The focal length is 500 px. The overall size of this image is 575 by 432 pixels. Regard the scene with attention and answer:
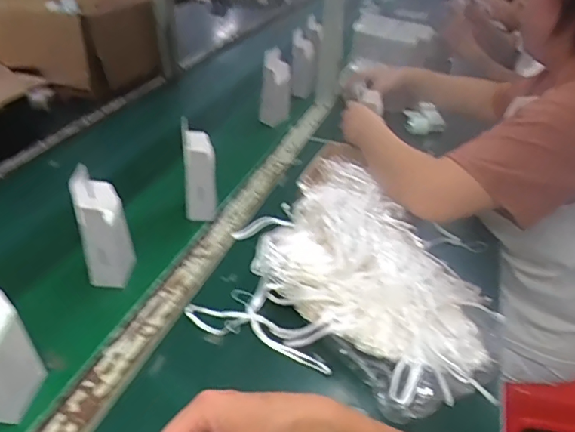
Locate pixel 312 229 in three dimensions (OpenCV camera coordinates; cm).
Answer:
(3.2, 1.7, 65.1)

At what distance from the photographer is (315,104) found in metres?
1.187

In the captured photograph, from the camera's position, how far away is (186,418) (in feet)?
1.367

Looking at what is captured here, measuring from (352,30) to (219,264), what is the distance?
802mm

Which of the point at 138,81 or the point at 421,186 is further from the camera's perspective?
the point at 138,81

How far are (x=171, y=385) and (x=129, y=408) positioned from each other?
0.051 metres

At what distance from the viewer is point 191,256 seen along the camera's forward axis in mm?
724

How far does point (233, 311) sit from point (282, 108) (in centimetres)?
57.1

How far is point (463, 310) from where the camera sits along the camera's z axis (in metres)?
0.625

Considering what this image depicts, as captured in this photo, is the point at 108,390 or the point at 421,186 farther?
the point at 421,186

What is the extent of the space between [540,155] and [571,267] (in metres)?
0.177

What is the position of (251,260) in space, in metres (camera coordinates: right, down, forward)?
(-0.051, 0.063, 0.714)

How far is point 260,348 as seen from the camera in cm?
60.7

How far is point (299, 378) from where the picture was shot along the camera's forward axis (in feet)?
1.914

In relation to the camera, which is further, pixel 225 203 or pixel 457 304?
pixel 225 203

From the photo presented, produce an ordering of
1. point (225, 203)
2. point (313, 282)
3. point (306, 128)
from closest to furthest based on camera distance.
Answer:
point (313, 282), point (225, 203), point (306, 128)

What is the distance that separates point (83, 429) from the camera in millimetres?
501

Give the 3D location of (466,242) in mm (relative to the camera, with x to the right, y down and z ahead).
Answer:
(281, 41, 787)

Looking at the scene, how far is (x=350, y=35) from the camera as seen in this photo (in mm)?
1269

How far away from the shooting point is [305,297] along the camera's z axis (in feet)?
2.035

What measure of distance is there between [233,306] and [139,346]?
0.123 metres

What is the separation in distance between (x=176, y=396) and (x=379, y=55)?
0.995 meters

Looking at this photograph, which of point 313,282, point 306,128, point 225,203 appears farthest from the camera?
point 306,128
